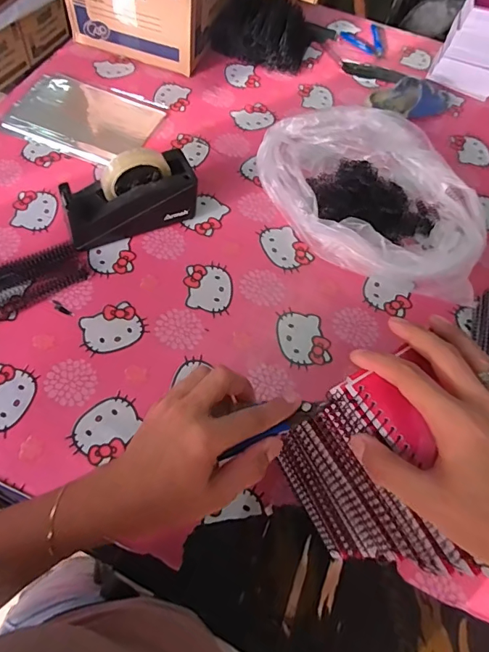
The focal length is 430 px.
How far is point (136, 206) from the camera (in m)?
0.63
